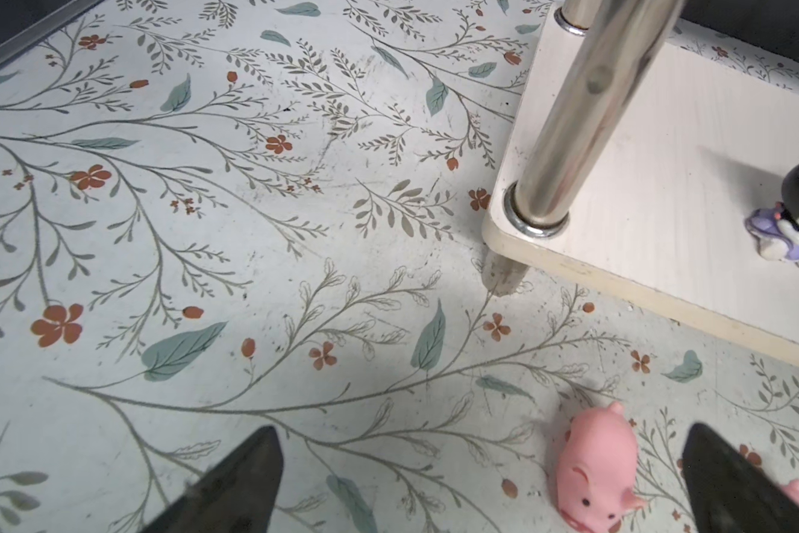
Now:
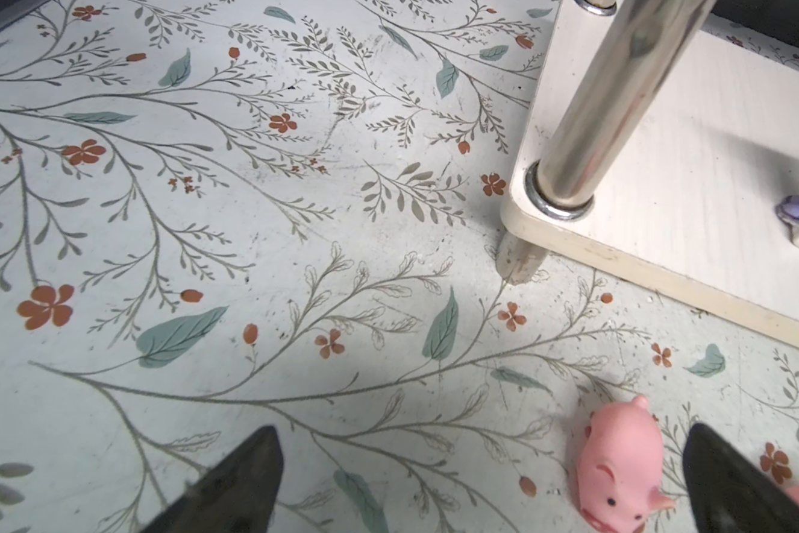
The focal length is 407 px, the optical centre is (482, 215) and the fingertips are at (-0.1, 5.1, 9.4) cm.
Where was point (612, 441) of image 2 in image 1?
[587, 445]
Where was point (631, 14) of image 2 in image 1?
[588, 54]
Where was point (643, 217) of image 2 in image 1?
[616, 233]
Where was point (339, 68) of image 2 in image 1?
[333, 89]
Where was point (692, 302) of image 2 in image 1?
[663, 313]
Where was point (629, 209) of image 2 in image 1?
[603, 226]
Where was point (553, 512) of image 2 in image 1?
[533, 512]
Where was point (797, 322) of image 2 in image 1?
[761, 331]
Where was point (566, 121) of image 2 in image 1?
[538, 146]
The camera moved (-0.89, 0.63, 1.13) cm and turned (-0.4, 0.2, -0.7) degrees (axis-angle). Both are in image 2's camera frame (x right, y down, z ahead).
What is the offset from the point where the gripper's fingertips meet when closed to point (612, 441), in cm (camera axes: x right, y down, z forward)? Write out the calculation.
Match in image 1: (587, 445)
Lens distortion: small
Without the rotation = (587, 445) rotated by (0.4, -0.2, 0.7) degrees = (582, 442)
Parallax in x = 582 - 612 = -30 px
Pixels from centre = 582 - 482 = 100 px
Depth = (focal length * move right - pixels from centre * move ahead) / parallax = (407 * (-0.89) - 100 * 1.13) / (-30) = (-362.23 - 113) / (-30) = -475.23 / (-30) = 15.8 cm
Right of the camera ≈ 5.0 cm
Down from the camera ≈ 8.2 cm
Offset = (right, down, depth) - fingertips = (5.0, 8.2, 15.8) - (-0.1, 5.1, 9.4) = (5.1, 3.1, 6.4) cm
Between the fingers? no
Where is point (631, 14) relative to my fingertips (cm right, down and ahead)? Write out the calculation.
Match in image 1: (588, 54)
Lens distortion: small
Without the rotation = (588, 54) rotated by (0.4, -0.2, 0.7) degrees = (589, 52)
Parallax in x = 589 - 631 = -42 px
Pixels from centre = 589 - 482 = 107 px
Depth = (focal length * move right - pixels from centre * move ahead) / parallax = (407 * (-0.89) - 107 * 1.13) / (-42) = (-362.23 - 120.91) / (-42) = -483.14 / (-42) = 11.5 cm
Right of the camera ≈ 4.2 cm
Down from the camera ≈ -5.3 cm
Offset = (right, down, depth) - fingertips = (4.2, -5.3, 11.5) - (-0.1, 5.1, 9.4) = (4.3, -10.4, 2.1) cm
Between the fingers? no
